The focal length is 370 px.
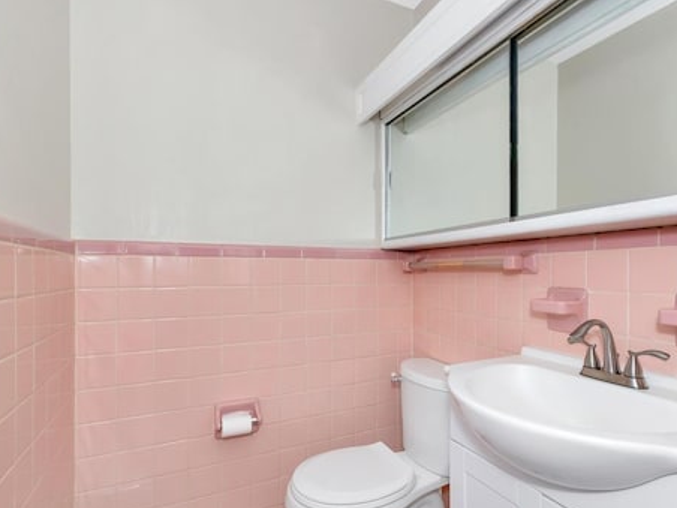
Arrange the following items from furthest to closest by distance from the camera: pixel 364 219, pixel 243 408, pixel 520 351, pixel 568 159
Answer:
pixel 364 219 > pixel 243 408 > pixel 520 351 > pixel 568 159

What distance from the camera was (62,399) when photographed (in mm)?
1078

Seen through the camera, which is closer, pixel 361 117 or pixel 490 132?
pixel 490 132

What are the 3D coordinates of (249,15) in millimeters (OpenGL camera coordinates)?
(-333, 913, -1505)

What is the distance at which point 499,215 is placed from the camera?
1121 mm

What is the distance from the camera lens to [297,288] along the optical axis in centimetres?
152

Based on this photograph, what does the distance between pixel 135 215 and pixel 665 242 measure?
1.53 meters

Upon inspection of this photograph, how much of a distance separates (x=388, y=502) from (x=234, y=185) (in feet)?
3.96

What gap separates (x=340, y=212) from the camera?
162cm

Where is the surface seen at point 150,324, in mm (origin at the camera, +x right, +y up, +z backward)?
(-632, -244, -1308)

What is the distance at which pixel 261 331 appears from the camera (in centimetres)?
145

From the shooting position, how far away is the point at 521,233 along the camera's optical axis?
39.4 inches

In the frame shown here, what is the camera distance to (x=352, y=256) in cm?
162

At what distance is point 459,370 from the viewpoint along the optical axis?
3.26 feet

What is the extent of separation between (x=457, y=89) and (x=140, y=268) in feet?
4.18

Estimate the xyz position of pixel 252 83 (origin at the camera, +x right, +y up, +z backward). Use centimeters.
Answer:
(-32, 65, -149)

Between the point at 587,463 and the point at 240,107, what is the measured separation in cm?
149

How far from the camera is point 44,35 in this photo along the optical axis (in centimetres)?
103

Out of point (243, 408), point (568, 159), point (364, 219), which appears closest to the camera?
point (568, 159)

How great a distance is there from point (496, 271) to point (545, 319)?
244 millimetres

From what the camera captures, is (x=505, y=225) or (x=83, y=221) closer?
(x=505, y=225)

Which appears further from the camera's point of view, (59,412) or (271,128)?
(271,128)

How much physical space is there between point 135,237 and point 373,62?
124 cm
